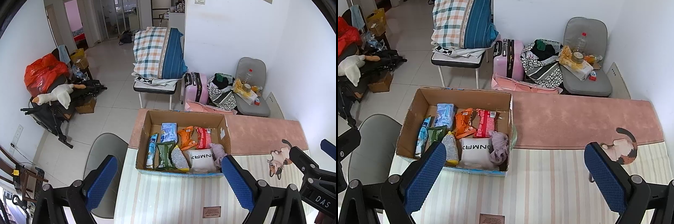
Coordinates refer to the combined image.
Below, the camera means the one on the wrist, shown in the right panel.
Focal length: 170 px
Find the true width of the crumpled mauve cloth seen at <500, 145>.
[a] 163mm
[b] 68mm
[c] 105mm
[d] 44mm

[d] 44mm

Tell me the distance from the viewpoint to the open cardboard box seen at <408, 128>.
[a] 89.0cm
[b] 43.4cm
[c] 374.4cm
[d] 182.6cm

[b] 43.4cm

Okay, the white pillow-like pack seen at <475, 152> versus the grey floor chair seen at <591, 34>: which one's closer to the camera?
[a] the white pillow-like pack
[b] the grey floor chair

[a] the white pillow-like pack

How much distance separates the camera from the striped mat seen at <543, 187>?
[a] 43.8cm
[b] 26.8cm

[a] 43.8cm

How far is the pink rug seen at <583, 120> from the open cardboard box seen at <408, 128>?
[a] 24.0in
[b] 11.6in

[a] 24.0in

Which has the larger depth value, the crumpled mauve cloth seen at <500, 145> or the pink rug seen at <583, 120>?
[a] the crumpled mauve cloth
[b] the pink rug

[b] the pink rug

